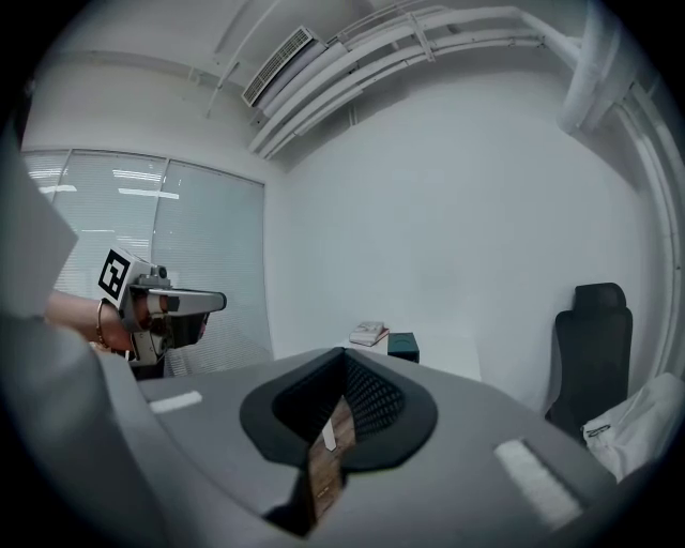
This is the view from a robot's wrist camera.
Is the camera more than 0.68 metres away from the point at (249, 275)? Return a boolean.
true
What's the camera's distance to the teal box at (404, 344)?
About 0.766 metres from the camera.
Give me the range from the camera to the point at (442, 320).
0.895 metres from the camera.
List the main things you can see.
gripper, hand-held device, arm, dark teal box, table, black chair, white cloth, ceiling pipes
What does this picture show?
It shows a fisheye view from a gripper in a white-walled room, with a person's hand holding a marked device on the left and a black chair on the right.
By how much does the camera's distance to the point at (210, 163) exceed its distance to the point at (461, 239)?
The point at (210, 163) is farther by 0.379 metres.
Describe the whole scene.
A wide-angle view looks over a grey gripper with black textured fingers into a room with white walls and pipes along the ceiling. On the left, a hand holds a device with a black-and-white square marker, in front of glass panels with blinds. A white table with a dark teal box stands near the back wall, and a black chair with white fabric beside it is on the right.
